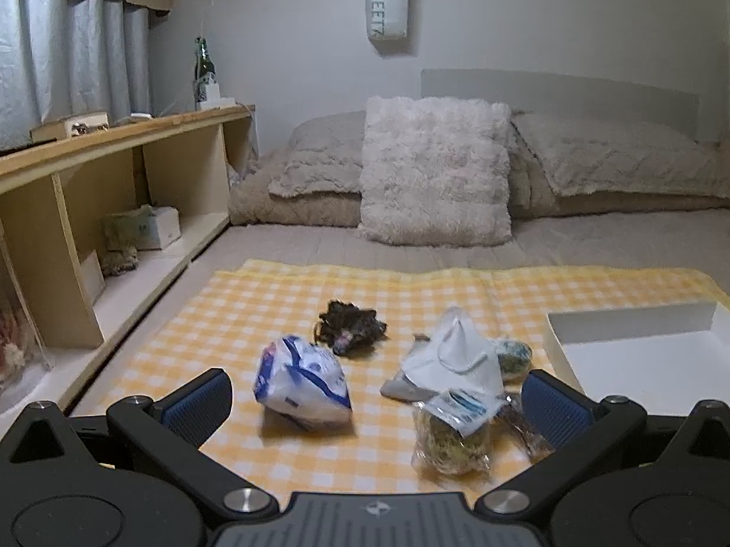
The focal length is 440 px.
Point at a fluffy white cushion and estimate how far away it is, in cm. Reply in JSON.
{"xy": [436, 170], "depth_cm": 96.8}
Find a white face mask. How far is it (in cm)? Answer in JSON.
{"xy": [456, 357], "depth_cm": 52.7}
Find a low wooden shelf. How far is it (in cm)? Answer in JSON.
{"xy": [83, 206], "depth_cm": 80.2}
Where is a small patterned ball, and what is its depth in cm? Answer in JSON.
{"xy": [512, 357], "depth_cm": 50.6}
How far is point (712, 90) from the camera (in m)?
1.32
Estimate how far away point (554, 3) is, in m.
1.23
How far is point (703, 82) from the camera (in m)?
1.31
